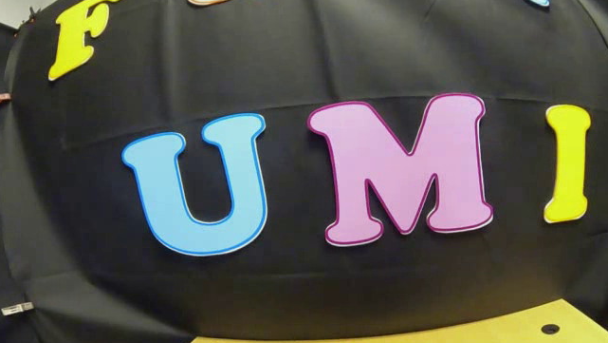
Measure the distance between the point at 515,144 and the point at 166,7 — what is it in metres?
0.873

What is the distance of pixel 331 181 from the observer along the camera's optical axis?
59.3cm

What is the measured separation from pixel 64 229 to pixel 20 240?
16.8 centimetres

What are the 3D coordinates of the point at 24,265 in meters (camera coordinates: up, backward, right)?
(-0.272, -0.554, -0.801)

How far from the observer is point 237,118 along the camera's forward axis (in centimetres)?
59.6

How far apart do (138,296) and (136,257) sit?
15.3cm

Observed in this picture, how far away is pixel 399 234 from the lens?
0.588 m

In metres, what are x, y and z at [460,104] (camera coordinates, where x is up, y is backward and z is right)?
(0.167, -0.558, 0.324)

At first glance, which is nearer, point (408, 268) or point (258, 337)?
point (408, 268)

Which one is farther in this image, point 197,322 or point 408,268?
point 197,322

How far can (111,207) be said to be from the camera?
0.623m

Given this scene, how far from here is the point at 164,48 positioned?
598mm

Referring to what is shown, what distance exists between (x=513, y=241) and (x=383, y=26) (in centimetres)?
59.9

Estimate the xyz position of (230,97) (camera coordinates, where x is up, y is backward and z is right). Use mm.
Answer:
(176, -597, -144)

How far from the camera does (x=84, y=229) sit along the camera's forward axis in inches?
24.94

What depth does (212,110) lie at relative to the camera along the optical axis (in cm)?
59.9

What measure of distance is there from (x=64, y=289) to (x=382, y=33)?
3.619 feet

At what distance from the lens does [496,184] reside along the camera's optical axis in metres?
0.555

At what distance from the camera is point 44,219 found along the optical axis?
0.633 metres

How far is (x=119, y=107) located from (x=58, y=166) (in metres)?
0.271

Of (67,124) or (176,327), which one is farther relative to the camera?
(176,327)
